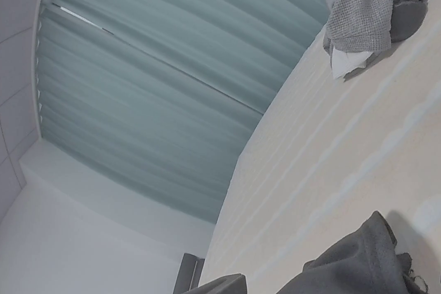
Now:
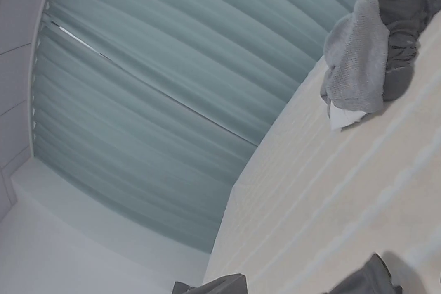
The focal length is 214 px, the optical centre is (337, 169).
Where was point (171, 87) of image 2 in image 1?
[176, 58]
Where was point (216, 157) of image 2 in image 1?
[223, 128]
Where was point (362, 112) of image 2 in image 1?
[367, 52]
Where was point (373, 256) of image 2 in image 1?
[375, 215]
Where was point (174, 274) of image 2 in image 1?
[184, 245]
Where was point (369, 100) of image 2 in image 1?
[374, 36]
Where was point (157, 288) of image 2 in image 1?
[168, 260]
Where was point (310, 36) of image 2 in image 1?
[318, 0]
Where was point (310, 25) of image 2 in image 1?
out of view
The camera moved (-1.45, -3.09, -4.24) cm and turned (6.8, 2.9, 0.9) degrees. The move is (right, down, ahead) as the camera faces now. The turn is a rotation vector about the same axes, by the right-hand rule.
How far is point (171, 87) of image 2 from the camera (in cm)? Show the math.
Same point in image 1: (176, 58)
Lens distortion: too large to triangulate
Estimated depth ≈ 125.1 cm
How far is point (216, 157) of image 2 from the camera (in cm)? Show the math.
Same point in image 1: (223, 128)
Lens distortion: too large to triangulate
Estimated depth ≈ 159.6 cm
